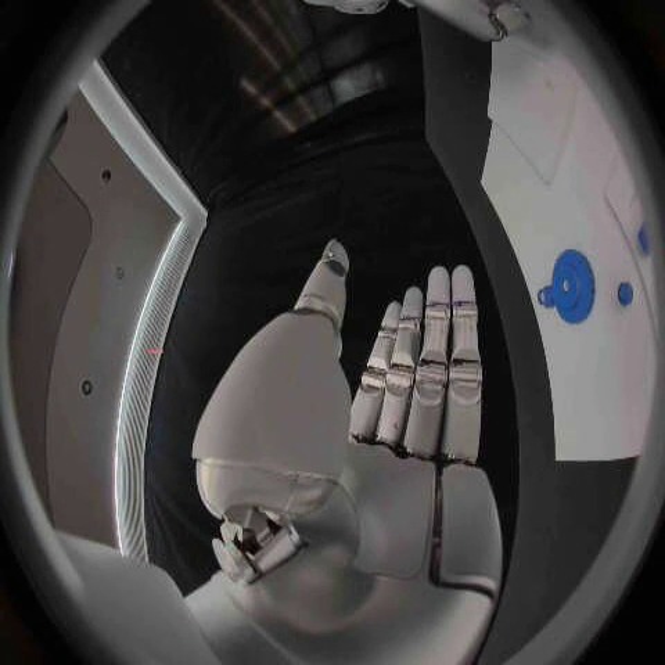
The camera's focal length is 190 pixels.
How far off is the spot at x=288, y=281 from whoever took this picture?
~835 millimetres.

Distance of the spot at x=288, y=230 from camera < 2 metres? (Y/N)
Y.

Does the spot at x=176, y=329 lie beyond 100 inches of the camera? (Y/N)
N.

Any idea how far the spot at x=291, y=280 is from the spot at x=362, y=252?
~332 millimetres.

